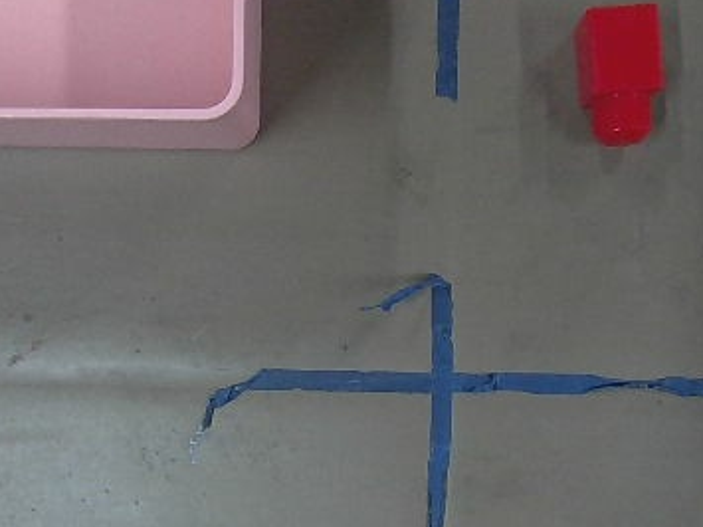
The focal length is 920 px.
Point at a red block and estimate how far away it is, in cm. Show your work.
Position in the image: (616, 38)
Edges: (615, 6), (626, 142)
Size in pixels = √((626 − 615)² + (142 − 6)²) = 136 px
True size ≈ 5.9 cm
Depth = focal length × true size / size in pixels = 920 × 5.9 / 136 = 39.9 cm
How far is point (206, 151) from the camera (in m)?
0.439
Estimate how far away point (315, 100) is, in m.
0.436
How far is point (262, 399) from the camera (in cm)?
44.5
